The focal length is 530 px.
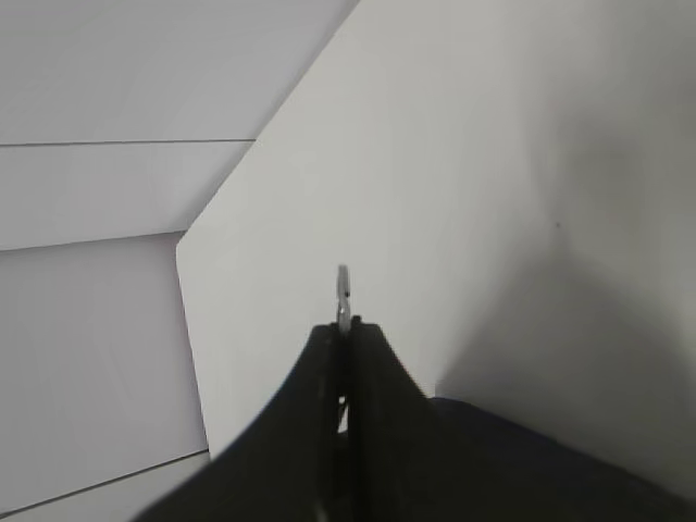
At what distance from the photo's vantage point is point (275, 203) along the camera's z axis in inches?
15.29

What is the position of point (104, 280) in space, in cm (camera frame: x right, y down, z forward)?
(-31.1, 4.9, 68.1)

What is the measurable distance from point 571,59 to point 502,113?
0.031 m

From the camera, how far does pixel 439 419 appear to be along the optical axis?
3.11 inches

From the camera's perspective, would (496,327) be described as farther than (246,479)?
Yes

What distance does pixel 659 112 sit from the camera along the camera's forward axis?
142 mm

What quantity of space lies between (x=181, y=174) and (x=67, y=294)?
32.1cm

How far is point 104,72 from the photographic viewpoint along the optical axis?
0.918 ft

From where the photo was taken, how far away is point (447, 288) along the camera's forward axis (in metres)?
0.230

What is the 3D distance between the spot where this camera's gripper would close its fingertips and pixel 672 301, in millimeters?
93

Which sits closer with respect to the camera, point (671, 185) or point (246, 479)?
point (246, 479)

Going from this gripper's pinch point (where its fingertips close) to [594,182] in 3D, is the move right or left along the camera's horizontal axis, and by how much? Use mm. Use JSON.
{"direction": "right", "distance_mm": 75}

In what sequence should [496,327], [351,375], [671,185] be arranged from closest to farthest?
1. [351,375]
2. [671,185]
3. [496,327]

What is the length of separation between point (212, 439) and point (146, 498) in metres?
0.103

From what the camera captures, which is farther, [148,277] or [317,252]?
[148,277]

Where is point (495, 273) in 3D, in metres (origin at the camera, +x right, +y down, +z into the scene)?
(0.055, 0.012, 0.204)

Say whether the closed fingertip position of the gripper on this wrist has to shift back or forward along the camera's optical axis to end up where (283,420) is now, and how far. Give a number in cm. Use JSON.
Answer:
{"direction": "back", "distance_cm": 4.3}

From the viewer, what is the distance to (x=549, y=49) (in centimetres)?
16.9

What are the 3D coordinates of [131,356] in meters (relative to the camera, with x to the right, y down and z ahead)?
(-0.282, 0.148, 0.689)

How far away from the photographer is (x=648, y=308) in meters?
0.153

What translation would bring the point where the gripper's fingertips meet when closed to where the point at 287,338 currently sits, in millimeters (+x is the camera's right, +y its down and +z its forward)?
(-47, 49, 287)

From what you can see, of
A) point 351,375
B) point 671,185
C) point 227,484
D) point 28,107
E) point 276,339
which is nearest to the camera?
point 227,484

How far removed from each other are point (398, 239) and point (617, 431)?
123 mm

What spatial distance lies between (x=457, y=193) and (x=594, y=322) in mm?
73

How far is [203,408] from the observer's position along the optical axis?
0.706 meters

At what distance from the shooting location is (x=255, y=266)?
45.2 centimetres

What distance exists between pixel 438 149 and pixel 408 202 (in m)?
0.033
